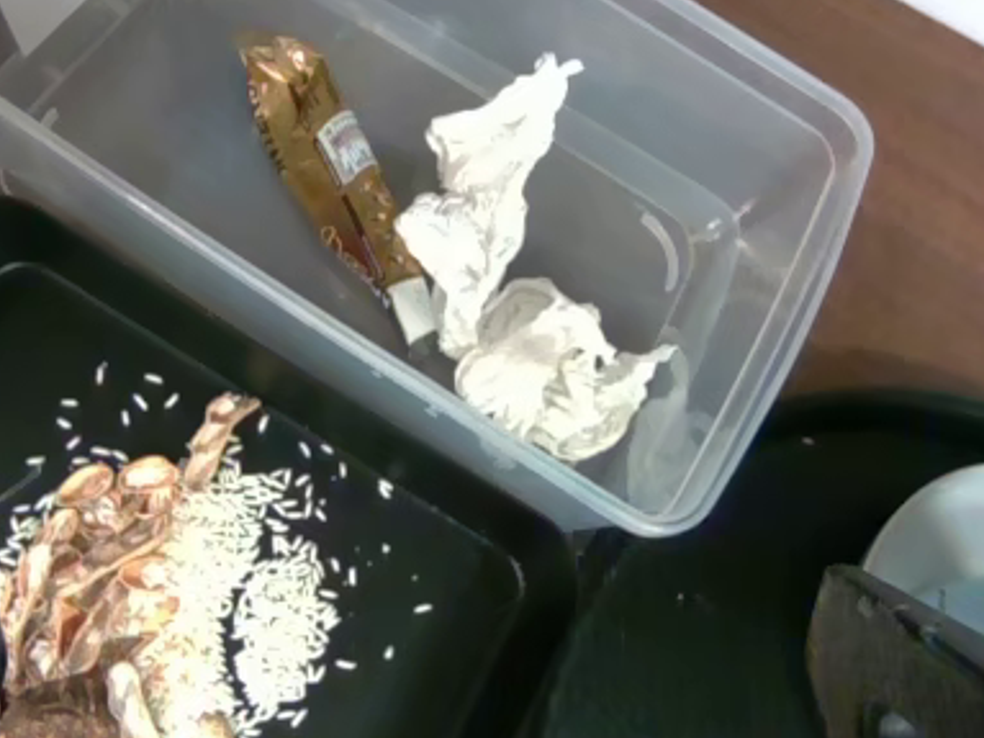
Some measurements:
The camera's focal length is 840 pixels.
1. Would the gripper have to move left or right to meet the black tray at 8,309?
Left
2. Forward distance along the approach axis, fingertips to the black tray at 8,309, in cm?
23.1 centimetres
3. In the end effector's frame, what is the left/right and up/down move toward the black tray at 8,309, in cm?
Left: 16.2 centimetres, down: 7.1 centimetres
